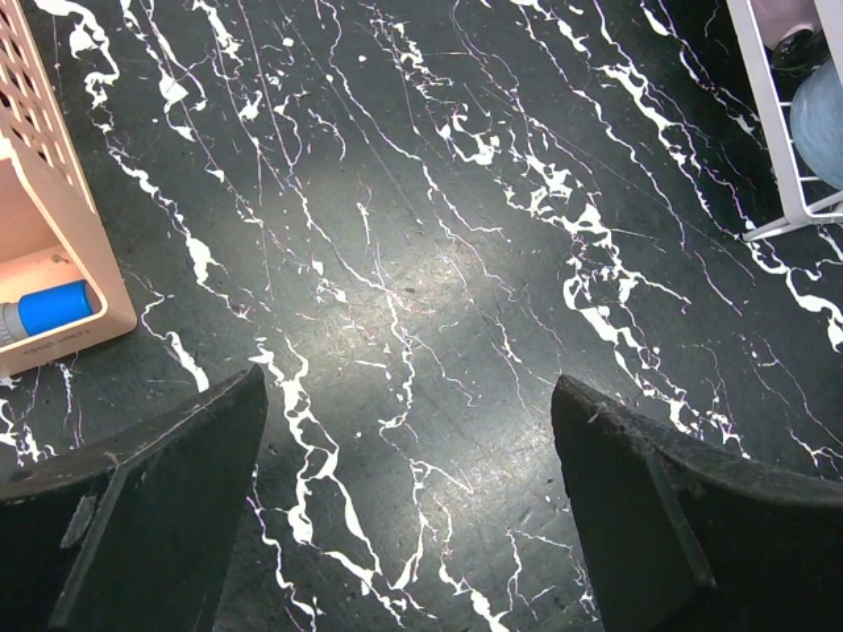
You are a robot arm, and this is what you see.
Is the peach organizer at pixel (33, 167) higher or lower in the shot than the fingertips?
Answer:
In the shot, the peach organizer at pixel (33, 167) appears higher than the fingertips.
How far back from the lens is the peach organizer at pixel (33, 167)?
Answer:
Looks like 22.5 centimetres.
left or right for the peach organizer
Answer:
Hmm, left.
